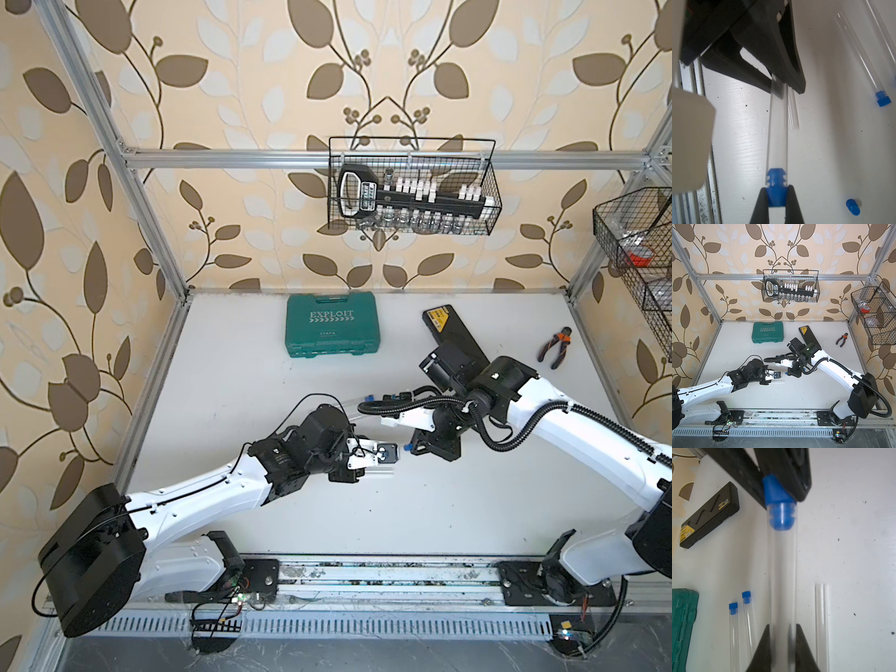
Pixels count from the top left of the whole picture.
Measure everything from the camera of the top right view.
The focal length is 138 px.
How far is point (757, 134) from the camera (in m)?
0.250
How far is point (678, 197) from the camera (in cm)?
26.9
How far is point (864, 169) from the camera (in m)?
0.228
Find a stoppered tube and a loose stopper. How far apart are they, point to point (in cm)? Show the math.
Stoppered tube: at (860, 58), depth: about 22.5 cm
Loose stopper: at (853, 207), depth: about 21.1 cm
Gap across the image: about 21.9 cm
Depth gap = 22.5 - 21.1 = 1.4 cm
Total distance = sqrt(gap across the image^2 + depth gap^2) = sqrt(21.9^2 + 1.4^2) = 21.9 cm
